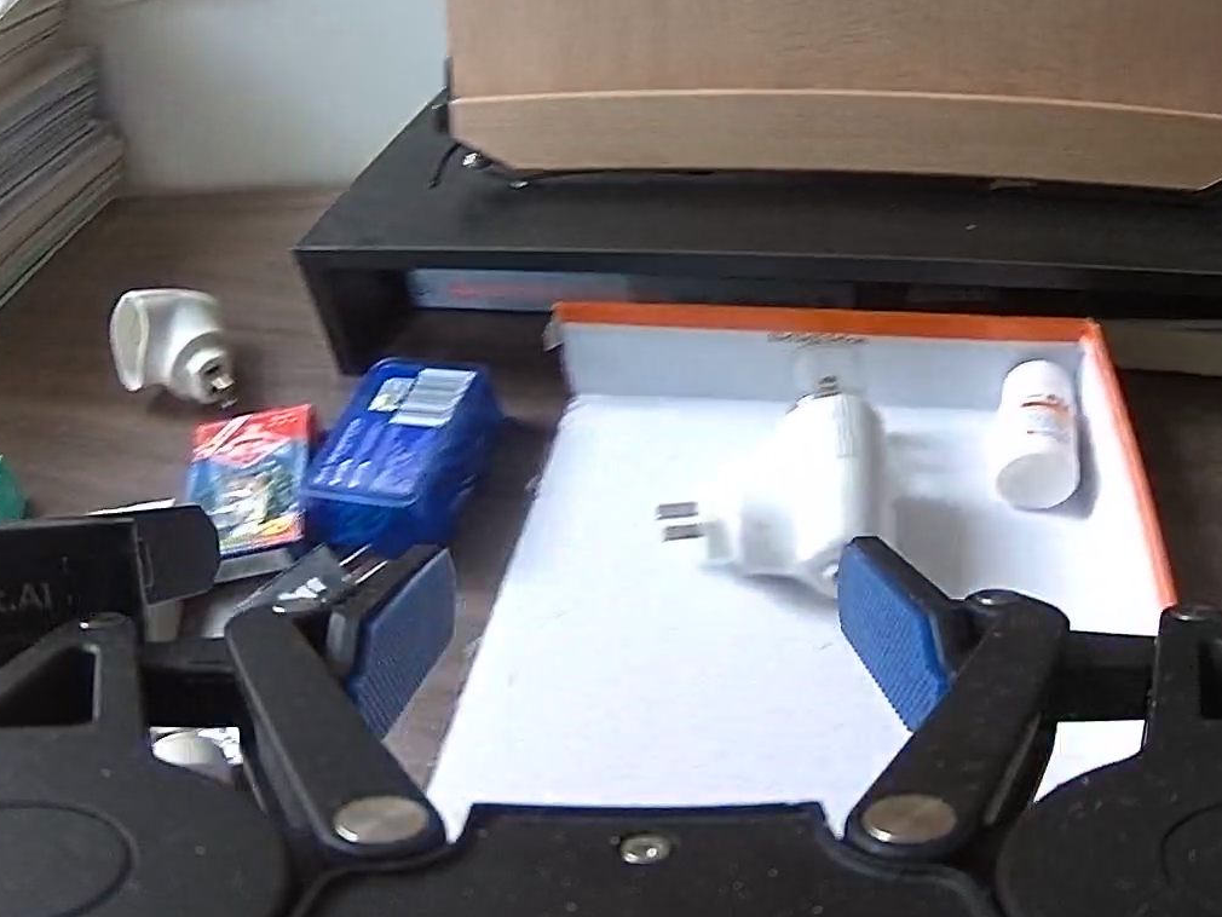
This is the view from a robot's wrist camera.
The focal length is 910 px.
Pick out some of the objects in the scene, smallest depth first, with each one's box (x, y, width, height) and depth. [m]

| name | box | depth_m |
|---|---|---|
| white plug adapter | [656, 379, 233, 217] | 0.286 |
| white pill bottle | [988, 359, 91, 150] | 0.309 |
| blue plastic box | [302, 359, 200, 196] | 0.337 |

